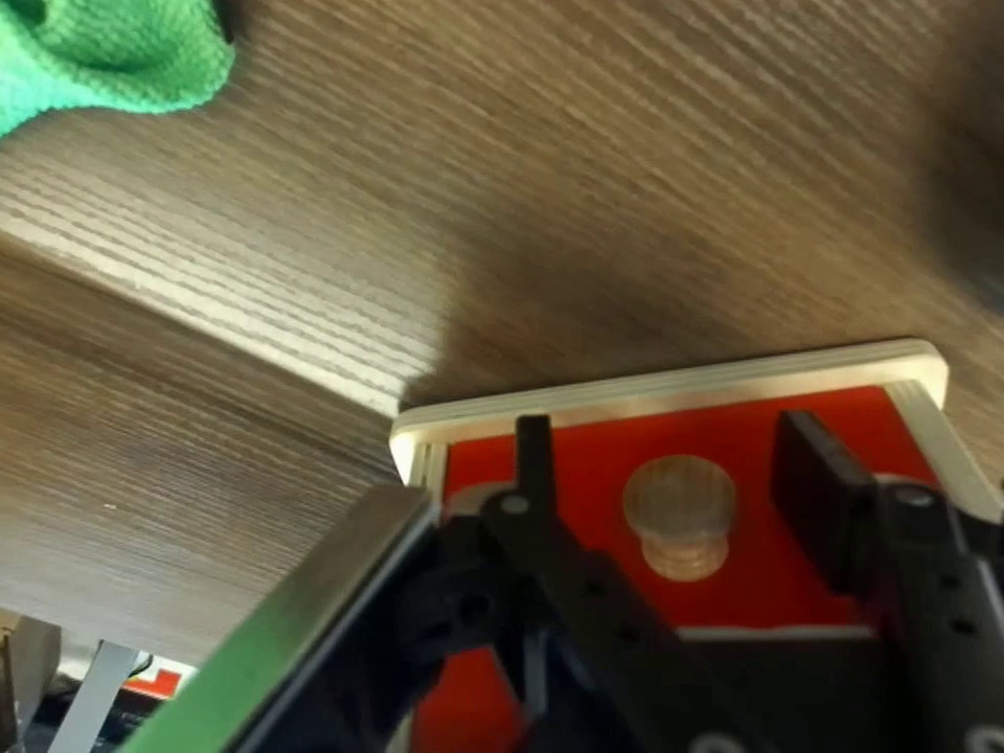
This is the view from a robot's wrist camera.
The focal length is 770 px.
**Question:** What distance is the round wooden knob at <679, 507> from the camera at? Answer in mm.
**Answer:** The depth of the round wooden knob at <679, 507> is 176 mm.

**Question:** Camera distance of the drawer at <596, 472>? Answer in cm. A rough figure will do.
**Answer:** The drawer at <596, 472> has a depth from the camera of 19 cm.

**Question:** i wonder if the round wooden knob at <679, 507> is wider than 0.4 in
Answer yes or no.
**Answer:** Yes

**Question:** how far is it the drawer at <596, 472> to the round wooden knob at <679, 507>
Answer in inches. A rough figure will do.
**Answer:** As the crow flies, the drawer at <596, 472> to the round wooden knob at <679, 507> is 1 in.

